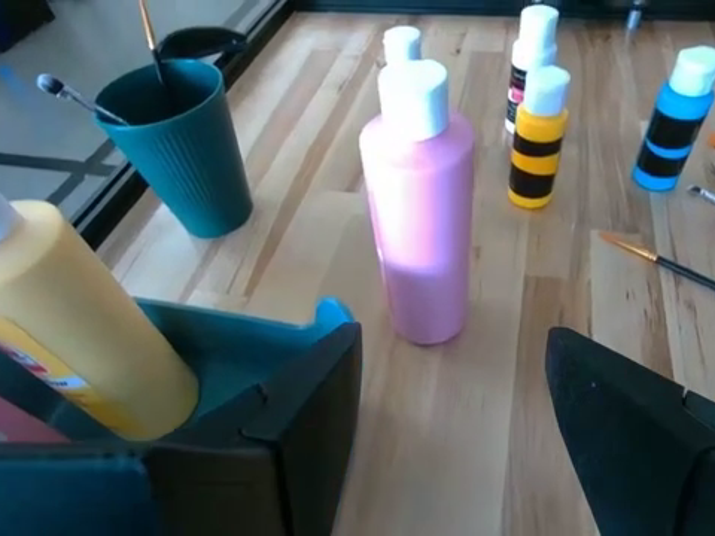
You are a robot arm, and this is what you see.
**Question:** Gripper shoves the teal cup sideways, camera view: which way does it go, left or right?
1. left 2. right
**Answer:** 1

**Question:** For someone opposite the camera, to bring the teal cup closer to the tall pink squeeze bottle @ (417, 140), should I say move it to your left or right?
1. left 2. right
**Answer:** 1

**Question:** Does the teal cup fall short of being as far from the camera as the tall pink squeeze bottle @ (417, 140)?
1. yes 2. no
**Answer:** 2

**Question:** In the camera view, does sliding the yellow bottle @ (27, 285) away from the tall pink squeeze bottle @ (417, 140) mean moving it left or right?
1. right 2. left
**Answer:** 2

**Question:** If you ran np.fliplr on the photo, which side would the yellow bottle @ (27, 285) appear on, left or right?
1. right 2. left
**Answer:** 1

